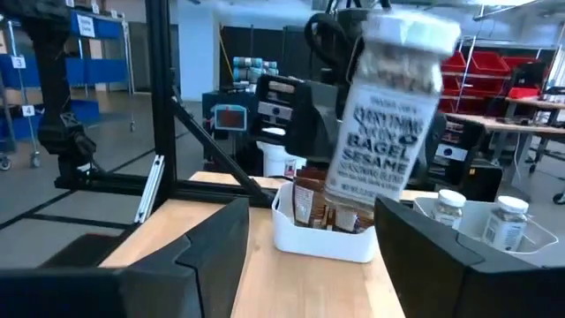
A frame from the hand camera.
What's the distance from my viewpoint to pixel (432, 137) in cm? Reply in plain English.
I'd estimate 20.6cm.
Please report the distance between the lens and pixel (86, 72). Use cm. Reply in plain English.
About 338.5cm from the camera.
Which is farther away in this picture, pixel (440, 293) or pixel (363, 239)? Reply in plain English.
Pixel (363, 239).
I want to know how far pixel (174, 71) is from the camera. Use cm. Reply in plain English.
Around 59.4cm.
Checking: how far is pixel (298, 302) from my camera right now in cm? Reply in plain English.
Its depth is about 40.2cm.
